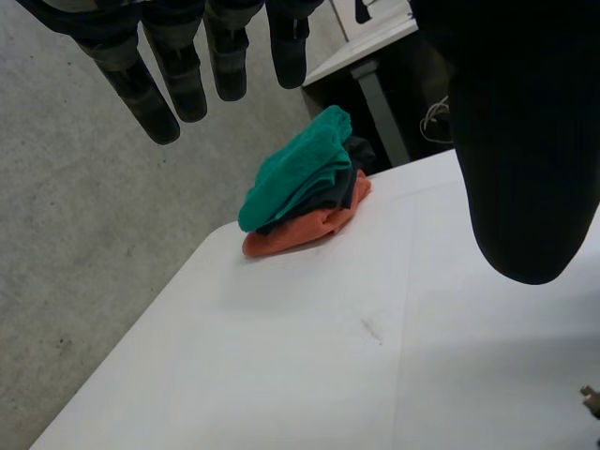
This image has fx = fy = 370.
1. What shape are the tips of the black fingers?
The fingertips are rounded.
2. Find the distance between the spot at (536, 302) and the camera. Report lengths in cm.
31.5 cm
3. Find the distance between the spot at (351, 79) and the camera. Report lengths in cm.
166.1 cm
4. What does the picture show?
A black robotic hand is held over a white table with a stack of folded cloths near its edge, above a grey floor.
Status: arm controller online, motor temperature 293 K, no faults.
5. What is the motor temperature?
293 K
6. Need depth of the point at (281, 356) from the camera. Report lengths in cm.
41.8 cm
